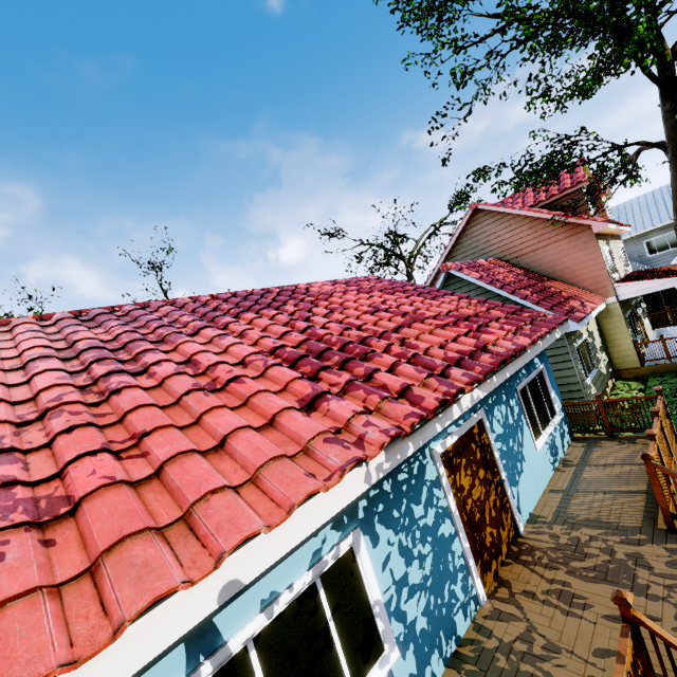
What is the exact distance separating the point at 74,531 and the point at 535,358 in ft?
29.3

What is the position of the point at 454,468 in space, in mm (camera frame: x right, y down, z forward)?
(1754, 1962, 5125)

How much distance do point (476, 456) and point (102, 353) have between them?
19.2 feet

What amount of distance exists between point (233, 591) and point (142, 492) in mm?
1039

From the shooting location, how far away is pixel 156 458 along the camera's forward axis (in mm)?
2844

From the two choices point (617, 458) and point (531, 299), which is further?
point (531, 299)

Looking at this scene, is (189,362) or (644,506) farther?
(644,506)

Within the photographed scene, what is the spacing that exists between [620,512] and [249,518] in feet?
21.0

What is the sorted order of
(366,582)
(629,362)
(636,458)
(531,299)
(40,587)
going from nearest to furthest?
(40,587) < (366,582) < (636,458) < (531,299) < (629,362)

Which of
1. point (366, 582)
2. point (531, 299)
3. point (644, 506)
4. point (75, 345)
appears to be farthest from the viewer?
point (531, 299)

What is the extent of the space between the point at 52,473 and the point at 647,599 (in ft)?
21.2

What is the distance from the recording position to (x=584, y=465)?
7.26m

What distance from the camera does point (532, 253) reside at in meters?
15.6

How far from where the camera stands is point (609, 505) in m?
5.84

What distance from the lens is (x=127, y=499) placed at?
7.97ft

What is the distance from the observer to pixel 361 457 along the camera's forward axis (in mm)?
2982

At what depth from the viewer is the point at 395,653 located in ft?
11.7

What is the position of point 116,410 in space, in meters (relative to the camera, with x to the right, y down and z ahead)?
(-2.29, 0.75, 3.49)

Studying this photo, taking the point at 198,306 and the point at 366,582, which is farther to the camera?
the point at 198,306

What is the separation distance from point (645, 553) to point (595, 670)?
2017 millimetres

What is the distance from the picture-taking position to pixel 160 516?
2389mm

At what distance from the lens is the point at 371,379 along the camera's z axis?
4.59 meters

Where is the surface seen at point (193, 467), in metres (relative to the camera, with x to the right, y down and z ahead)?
(-1.18, 1.04, 2.75)
